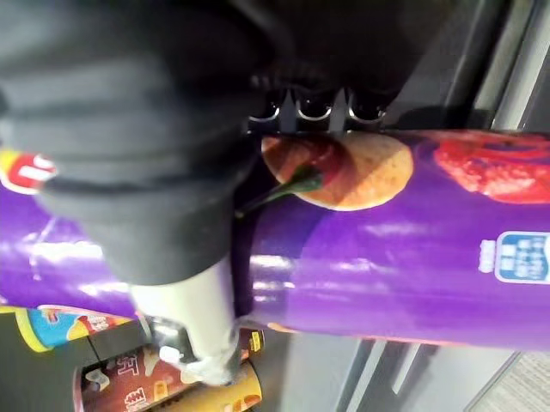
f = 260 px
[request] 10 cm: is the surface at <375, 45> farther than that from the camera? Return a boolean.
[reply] false
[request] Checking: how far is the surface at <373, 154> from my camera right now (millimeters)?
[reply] 88 mm
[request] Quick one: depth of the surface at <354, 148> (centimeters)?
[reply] 9.0 cm
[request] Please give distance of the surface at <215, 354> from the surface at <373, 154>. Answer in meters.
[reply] 0.084 m
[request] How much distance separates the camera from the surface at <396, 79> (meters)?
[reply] 0.084 m
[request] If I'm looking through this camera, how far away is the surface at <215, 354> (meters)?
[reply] 0.084 m
